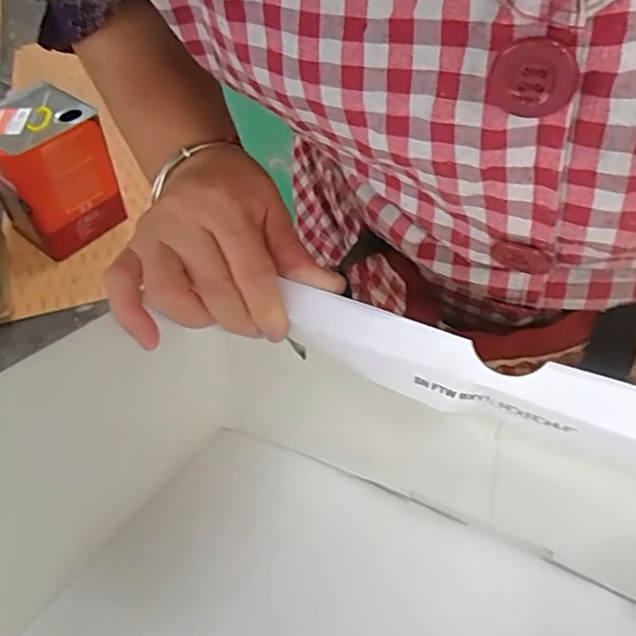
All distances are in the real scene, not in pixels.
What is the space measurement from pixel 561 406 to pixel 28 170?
128.6 cm

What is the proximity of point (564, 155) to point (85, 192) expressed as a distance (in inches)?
54.69

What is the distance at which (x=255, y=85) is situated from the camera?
0.745 ft

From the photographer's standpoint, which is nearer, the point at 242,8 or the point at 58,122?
the point at 242,8

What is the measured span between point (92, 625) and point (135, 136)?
0.249 m

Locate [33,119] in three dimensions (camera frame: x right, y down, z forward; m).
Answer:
(-0.678, -0.475, 1.298)

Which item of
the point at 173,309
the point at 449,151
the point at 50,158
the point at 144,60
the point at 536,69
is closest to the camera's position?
the point at 536,69

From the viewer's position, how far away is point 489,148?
0.187 m

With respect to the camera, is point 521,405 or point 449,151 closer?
point 449,151

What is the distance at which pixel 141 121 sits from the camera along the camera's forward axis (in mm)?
319

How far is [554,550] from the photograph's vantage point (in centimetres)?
29.1

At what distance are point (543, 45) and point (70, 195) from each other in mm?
1376

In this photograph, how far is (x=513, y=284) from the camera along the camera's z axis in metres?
0.269

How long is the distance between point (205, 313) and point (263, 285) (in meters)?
0.031

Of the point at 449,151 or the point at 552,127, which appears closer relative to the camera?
the point at 552,127

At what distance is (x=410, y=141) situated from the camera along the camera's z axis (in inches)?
7.89

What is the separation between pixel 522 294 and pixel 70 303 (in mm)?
1282

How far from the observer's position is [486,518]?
29.5 centimetres

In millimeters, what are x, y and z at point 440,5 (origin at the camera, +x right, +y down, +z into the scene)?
(37, -96, 170)

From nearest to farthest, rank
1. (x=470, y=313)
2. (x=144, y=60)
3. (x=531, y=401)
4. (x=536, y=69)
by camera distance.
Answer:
(x=536, y=69) → (x=531, y=401) → (x=144, y=60) → (x=470, y=313)

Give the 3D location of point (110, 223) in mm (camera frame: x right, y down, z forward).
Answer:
(-556, -256, 1498)

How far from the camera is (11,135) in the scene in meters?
1.256

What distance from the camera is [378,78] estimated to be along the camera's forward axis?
191 millimetres
